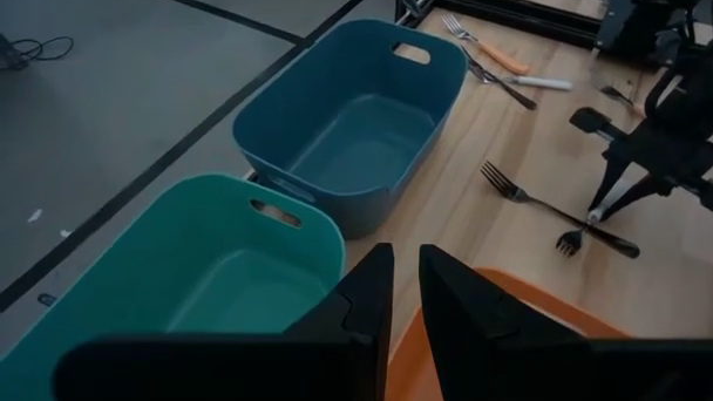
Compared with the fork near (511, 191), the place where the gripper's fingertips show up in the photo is lower.
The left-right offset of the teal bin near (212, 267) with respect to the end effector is 19.4 cm to the left.
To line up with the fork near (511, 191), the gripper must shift right.
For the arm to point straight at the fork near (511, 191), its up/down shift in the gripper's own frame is 10.1 cm down.
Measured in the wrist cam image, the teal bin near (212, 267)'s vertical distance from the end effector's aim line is 15.8 cm down.
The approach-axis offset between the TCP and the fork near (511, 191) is 36.7 cm.
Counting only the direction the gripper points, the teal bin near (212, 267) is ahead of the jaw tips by 27.0 cm.
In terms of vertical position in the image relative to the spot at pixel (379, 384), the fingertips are further up.
